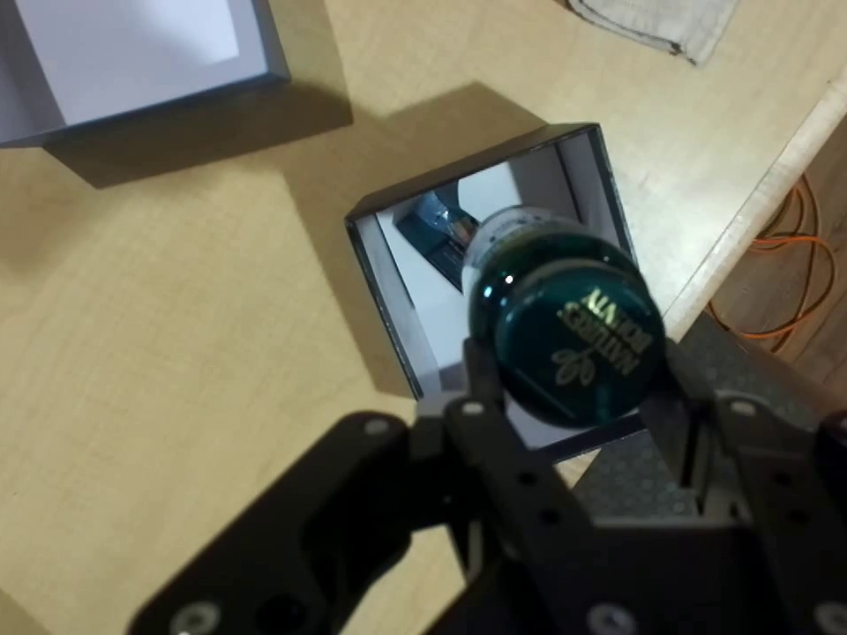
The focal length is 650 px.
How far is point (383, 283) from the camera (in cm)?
32.8
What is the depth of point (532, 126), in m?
0.384
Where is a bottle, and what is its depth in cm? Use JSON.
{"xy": [564, 316], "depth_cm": 15.2}
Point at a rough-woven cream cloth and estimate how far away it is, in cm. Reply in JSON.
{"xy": [689, 36], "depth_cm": 36.4}
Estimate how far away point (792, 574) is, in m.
0.077
